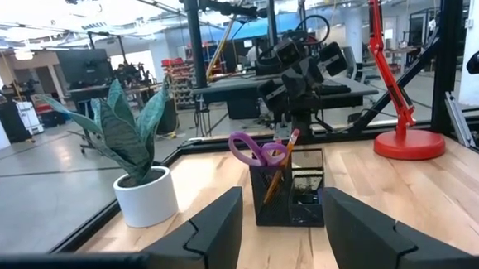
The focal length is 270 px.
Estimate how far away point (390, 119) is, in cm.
71.6
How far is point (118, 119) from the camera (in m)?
0.377
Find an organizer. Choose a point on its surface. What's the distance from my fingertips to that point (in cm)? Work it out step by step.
Where the fingertips would meet: at (284, 198), depth ≈ 11.0 cm
Organizer: at (291, 209), depth ≈ 39.4 cm
Forward = object depth − fingertip depth = 39.4 − 11.0 = 28.4 cm
Right of the fingertips ≈ 3.7 cm
Down from the fingertips ≈ 6.6 cm
Total distance = √(forward² + right² + down²) = √(28.4² + 3.7² + 6.6²) = 29.4 cm
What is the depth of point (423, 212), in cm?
39.7
